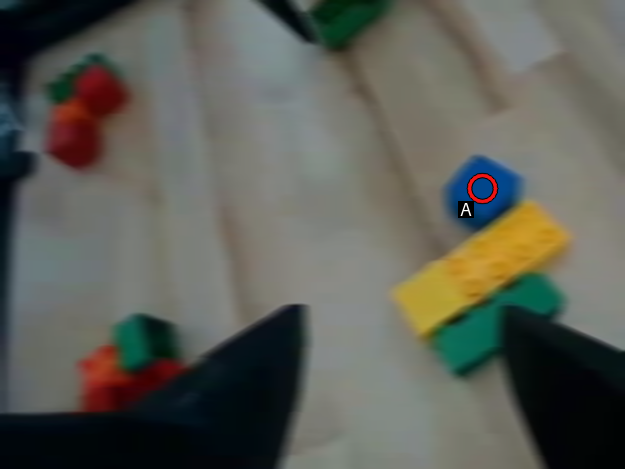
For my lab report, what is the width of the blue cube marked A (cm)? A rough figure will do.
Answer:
3
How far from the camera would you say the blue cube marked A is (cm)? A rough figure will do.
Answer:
24
